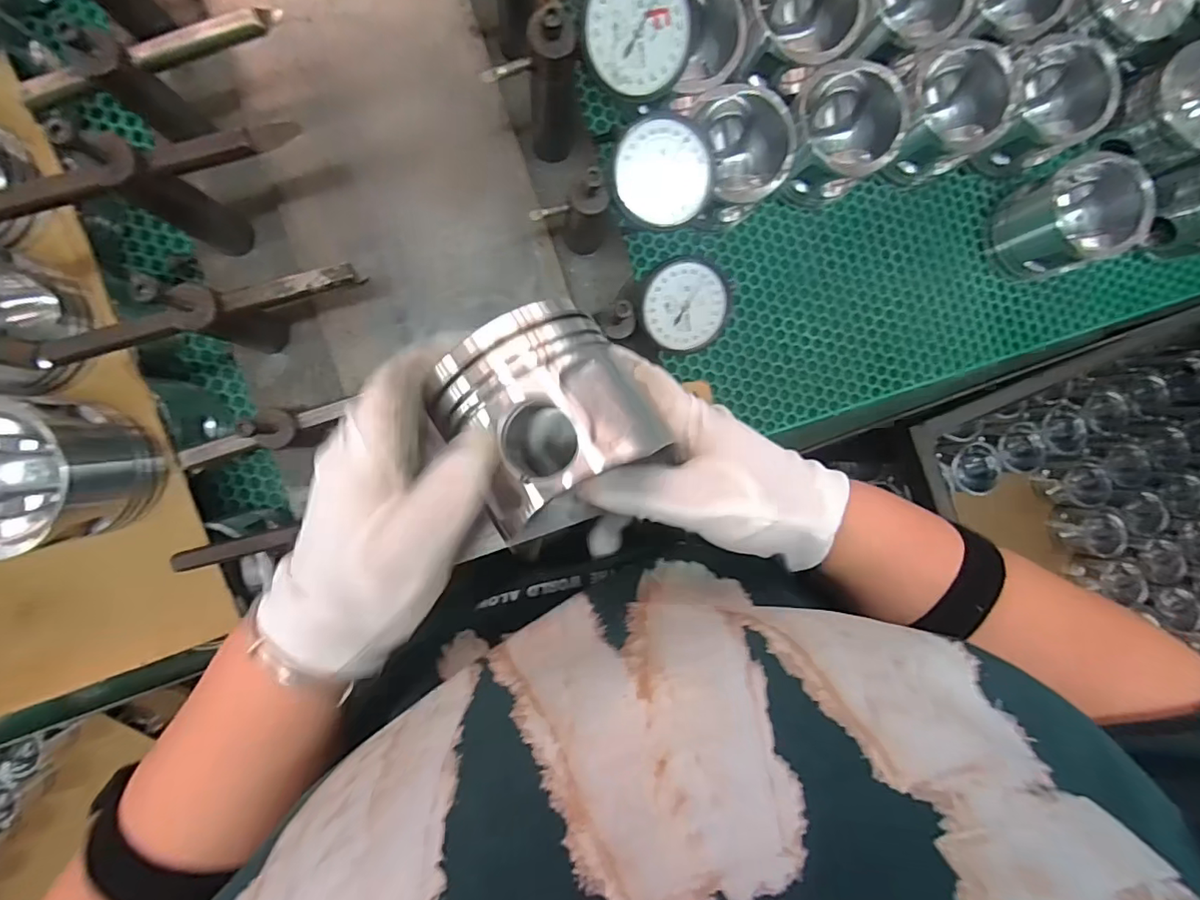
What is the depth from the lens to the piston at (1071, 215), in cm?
46.6
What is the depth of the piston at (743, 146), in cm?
42.5
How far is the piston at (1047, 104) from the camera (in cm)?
45.8
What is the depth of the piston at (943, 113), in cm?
44.6
